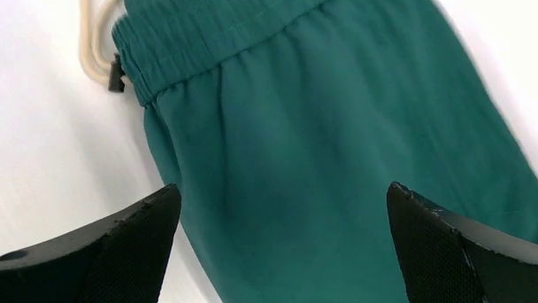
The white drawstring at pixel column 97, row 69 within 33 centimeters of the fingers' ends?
yes
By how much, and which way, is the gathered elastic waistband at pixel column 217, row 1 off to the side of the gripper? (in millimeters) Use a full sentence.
In the left-right direction, the gathered elastic waistband at pixel column 217, row 1 is displaced from the claw by 38 millimeters left.
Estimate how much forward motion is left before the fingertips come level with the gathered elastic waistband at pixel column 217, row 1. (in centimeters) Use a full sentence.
Projected onto the approach axis, the distance from the fingertips to the gathered elastic waistband at pixel column 217, row 1 comes to 11.5 centimeters.
